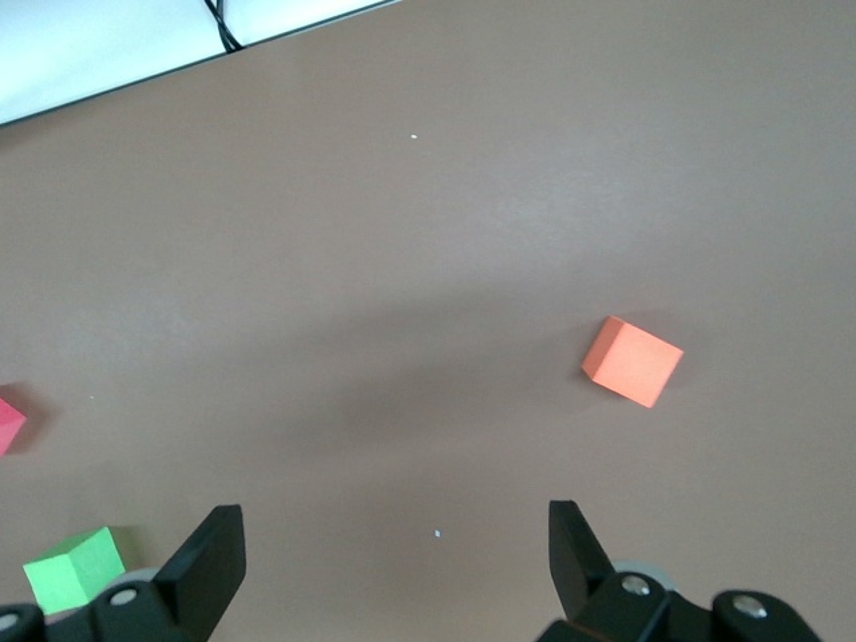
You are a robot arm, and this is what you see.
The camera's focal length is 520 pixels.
[INFO] the orange cube grasp width: 0.075 m
[INFO] the orange cube z distance from camera: 0.480 m
[INFO] the green block seen at x=70, y=574 depth (from camera): 0.567 m
[INFO] camera-to-pink block seen at x=14, y=420 distance: 0.603 m
